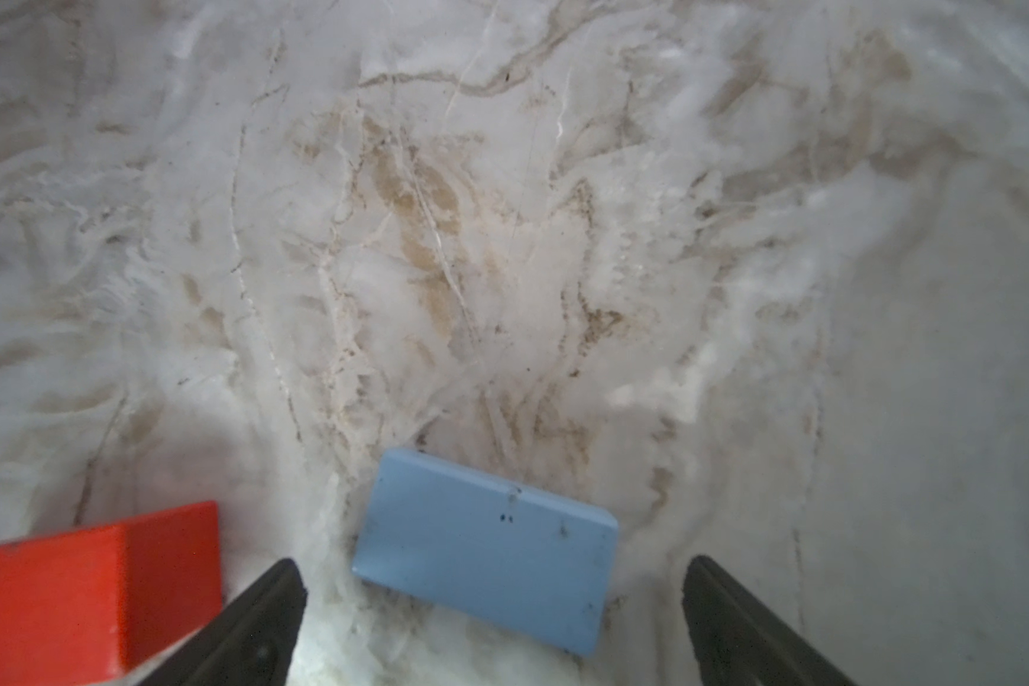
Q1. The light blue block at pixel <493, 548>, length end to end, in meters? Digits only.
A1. 0.060

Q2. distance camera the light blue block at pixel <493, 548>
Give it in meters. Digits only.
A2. 0.097

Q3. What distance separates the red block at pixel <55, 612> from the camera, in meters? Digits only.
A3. 0.086

